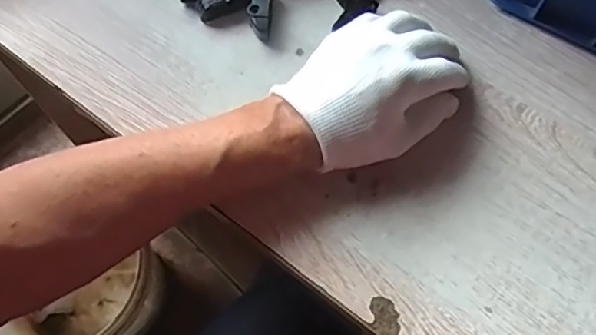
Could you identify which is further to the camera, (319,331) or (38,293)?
(319,331)

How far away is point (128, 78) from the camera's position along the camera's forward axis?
45.6 cm

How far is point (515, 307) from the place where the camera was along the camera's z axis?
1.268ft

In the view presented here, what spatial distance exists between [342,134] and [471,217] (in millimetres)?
111

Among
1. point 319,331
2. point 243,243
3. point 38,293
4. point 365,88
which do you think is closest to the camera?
point 38,293

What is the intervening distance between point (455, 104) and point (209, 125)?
0.180 meters

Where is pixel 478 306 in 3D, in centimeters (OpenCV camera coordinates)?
(11.8, 9.0, 38.7)

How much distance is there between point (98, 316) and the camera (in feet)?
3.583

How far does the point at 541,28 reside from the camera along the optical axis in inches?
18.20

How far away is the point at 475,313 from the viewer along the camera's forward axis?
38.6 centimetres

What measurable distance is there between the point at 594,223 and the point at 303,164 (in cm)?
20.6

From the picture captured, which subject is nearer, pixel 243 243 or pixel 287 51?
pixel 287 51

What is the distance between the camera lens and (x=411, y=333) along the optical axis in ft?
1.255

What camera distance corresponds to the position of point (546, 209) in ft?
1.343

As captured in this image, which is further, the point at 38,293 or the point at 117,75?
the point at 117,75

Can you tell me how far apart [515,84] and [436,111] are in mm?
81

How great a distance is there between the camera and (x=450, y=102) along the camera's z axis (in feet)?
1.384

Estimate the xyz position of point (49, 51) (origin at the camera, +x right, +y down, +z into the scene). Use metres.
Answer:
(-0.200, -0.094, 0.464)

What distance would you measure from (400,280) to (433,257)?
2.8 cm

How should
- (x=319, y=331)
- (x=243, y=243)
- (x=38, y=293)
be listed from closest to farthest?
(x=38, y=293) → (x=319, y=331) → (x=243, y=243)

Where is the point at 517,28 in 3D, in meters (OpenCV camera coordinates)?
(0.179, -0.113, 0.463)

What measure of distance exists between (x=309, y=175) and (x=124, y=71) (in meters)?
0.175

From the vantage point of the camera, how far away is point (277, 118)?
390mm
